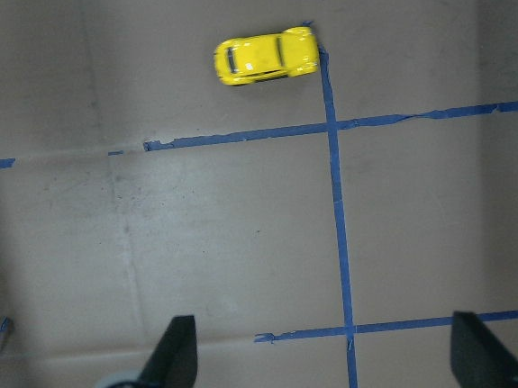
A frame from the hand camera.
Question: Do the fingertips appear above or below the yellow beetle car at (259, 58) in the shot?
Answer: below

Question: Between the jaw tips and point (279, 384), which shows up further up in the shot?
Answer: the jaw tips

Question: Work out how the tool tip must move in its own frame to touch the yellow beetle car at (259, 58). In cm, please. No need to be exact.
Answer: left 5 cm, then up 15 cm, then forward 28 cm

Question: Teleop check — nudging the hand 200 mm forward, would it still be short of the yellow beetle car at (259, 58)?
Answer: yes

